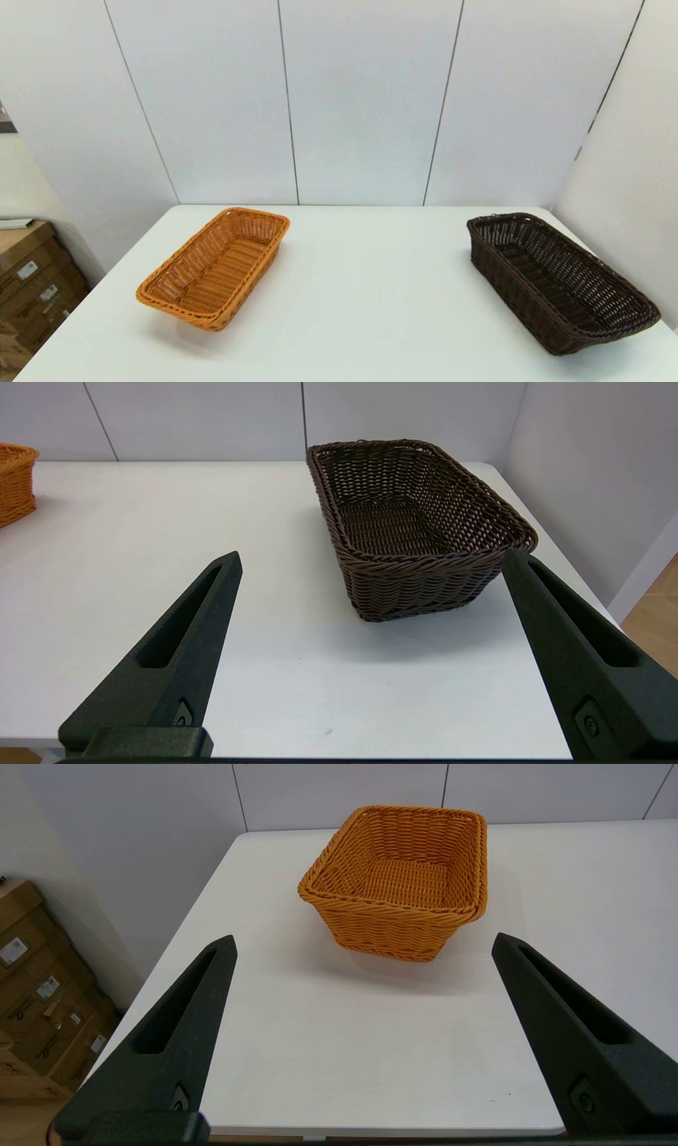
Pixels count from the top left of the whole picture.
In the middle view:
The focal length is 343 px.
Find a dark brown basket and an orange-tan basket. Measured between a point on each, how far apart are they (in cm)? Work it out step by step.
Dark brown basket: at (412, 525), depth ≈ 47.8 cm
Orange-tan basket: at (17, 484), depth ≈ 50.6 cm
Difference in the image plane ≈ 58.6 cm
Depth difference = 50.6 - 47.8 = 2.8 cm
Distance = sqrt(difference in the image plane^2 + depth difference^2) = sqrt(58.6^2 + 2.8^2) = 58.7 cm
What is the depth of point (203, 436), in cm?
65.5
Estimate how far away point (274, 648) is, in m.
0.322
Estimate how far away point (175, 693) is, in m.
0.073
